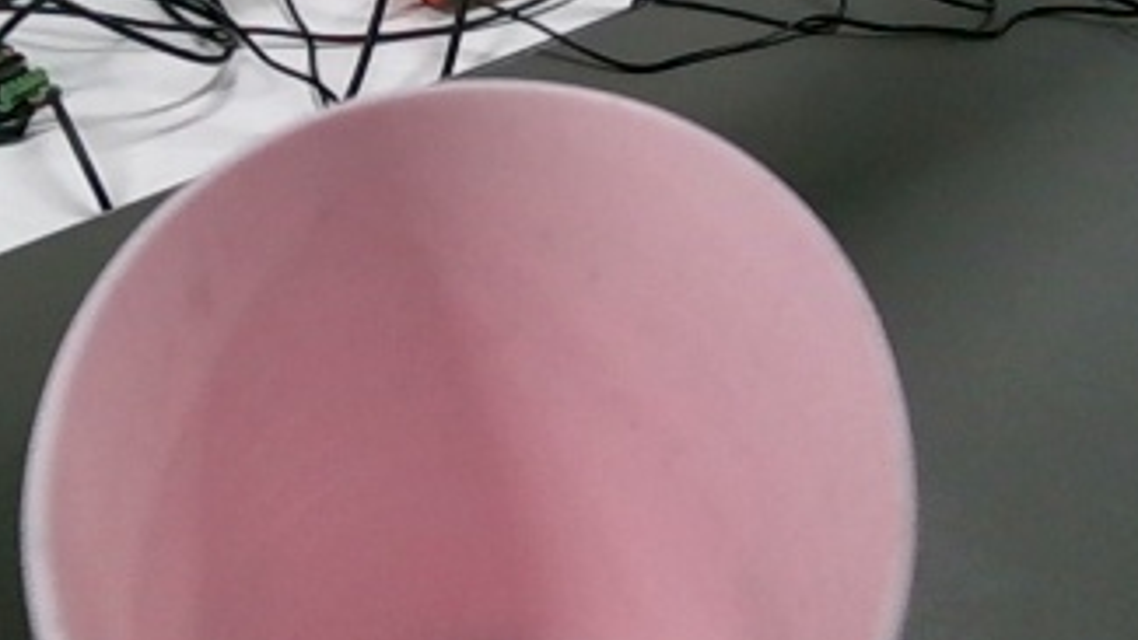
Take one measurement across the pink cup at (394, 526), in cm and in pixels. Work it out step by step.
Real size: about 7.3 cm
Endpoints: (26, 526), (912, 526)
Apparent size = 912 - 26 = 886 px
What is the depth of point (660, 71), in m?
0.739
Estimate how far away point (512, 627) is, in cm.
19.3
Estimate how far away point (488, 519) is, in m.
0.182
